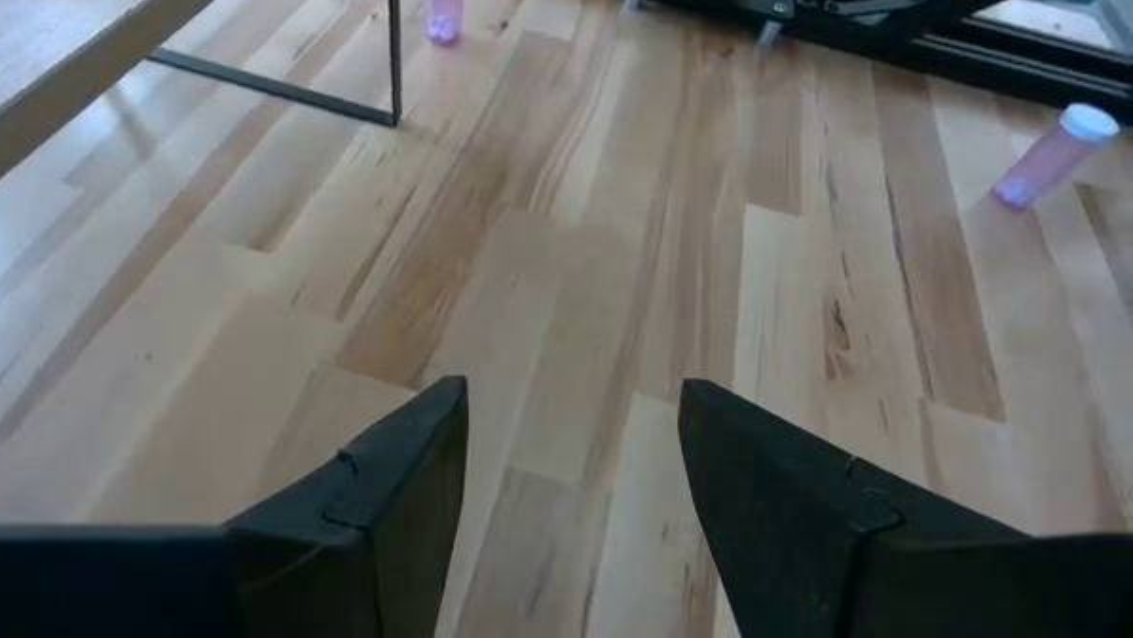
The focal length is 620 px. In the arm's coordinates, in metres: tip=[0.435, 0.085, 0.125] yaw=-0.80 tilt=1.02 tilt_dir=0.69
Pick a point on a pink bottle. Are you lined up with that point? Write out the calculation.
Pink bottle: pixel (1084, 128)
Going straight down, the gripper lands at: (513, 596)
Gap right in the picture ~ 0.311 m
Gap up in the picture ~ 0.232 m
Picture right, in the arm's axes = (cos(yaw), sin(yaw)) = (cos(-0.80), sin(-0.80)) = (0.697, -0.717)
Picture up, in the arm's axes = (-sin(yaw), cos(yaw)) = (0.717, 0.697)
Move = gap right * picture right + gap up * picture up = 0.311 * (0.697, -0.717) + 0.232 * (0.717, 0.697) = (0.383, -0.061) m
New position = tip + move = (0.435, 0.085) + (0.383, -0.061) = (0.818, 0.024) m
Length of the move = sqrt(0.383**2 + (-0.061)**2) = 0.388 m
Lined up (within 0.02 m)? 0.388 >= 0.02, so no
